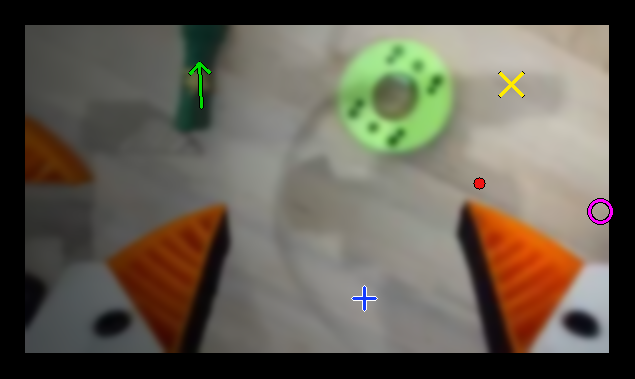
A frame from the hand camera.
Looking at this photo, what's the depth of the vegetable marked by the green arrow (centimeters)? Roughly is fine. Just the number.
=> 39
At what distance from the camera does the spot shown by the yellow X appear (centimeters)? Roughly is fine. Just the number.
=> 39
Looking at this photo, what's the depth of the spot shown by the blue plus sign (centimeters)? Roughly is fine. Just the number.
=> 43
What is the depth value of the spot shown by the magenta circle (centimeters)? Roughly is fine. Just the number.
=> 40
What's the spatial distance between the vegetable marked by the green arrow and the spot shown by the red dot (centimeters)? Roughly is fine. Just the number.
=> 25
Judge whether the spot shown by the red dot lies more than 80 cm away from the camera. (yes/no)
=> No
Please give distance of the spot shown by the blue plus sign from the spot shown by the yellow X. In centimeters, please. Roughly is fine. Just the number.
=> 22
